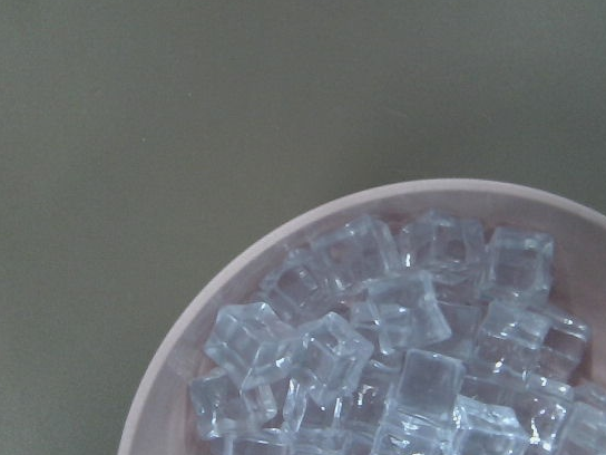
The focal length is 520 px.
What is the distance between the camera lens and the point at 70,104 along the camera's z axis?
246 mm

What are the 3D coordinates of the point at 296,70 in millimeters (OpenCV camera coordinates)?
(-3, -75, 250)

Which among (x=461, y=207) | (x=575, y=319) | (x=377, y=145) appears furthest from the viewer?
(x=377, y=145)

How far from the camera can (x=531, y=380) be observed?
0.194 metres

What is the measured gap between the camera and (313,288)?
0.612ft

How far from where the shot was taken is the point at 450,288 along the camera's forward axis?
0.612 ft

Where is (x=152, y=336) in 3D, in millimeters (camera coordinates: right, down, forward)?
(-72, 52, 245)

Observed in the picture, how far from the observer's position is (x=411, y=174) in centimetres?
25.2

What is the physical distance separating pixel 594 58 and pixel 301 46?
144mm

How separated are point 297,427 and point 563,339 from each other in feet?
0.350

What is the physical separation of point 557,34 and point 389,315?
0.172m

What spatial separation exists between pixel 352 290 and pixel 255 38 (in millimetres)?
136

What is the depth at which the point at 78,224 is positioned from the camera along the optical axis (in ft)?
0.803

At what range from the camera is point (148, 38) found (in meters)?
0.248

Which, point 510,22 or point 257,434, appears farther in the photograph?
point 510,22

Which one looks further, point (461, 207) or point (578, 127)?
point (578, 127)

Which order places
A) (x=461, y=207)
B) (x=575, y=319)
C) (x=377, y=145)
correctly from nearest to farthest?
(x=461, y=207), (x=575, y=319), (x=377, y=145)

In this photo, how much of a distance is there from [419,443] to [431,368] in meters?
0.028

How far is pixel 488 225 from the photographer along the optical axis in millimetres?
181

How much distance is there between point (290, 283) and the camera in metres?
0.187

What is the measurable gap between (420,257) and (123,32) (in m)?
0.175

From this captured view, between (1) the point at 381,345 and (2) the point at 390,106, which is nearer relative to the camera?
(1) the point at 381,345

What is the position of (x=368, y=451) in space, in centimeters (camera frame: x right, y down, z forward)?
(2.4, 8.2, 19.0)
